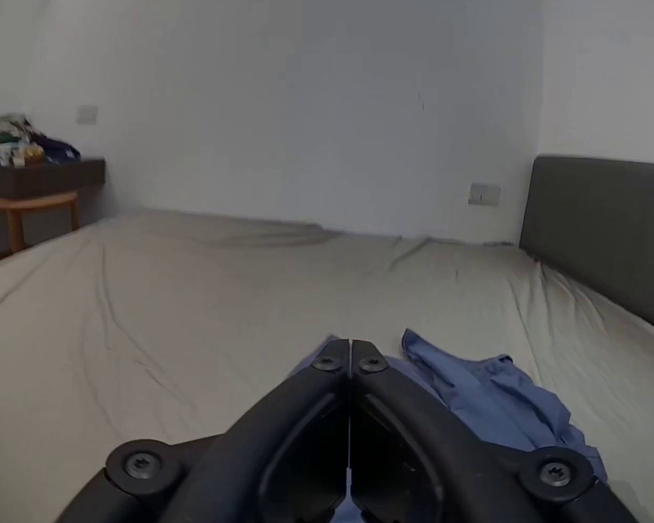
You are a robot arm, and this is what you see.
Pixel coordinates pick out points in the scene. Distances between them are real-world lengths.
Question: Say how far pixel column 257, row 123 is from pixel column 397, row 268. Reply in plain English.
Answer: Straight-line distance, pixel column 257, row 123 to pixel column 397, row 268: 0.89 meters.

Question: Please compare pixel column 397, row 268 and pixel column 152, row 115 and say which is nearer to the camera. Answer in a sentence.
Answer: Comparing how far pixel column 397, row 268 and pixel column 152, row 115 are from the camera, the nearer is pixel column 397, row 268.

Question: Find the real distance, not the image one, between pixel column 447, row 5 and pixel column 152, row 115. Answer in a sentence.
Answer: The direct distance between pixel column 447, row 5 and pixel column 152, row 115 works out to 1.58 meters.

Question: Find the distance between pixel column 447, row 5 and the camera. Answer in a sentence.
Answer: Pixel column 447, row 5 is at a depth of 1.01 meters.

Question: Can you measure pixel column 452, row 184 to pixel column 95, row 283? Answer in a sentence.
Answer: The direct distance between pixel column 452, row 184 and pixel column 95, row 283 works out to 1.44 meters.

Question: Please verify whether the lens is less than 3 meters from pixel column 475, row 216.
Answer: Yes

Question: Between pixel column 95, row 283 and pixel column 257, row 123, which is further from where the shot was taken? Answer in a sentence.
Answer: Comparing pixel column 95, row 283 and pixel column 257, row 123, the more distant object is pixel column 257, row 123.

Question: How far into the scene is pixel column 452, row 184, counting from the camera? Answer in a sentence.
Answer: The distance from the camera to pixel column 452, row 184 comes out to 1.32 meters.

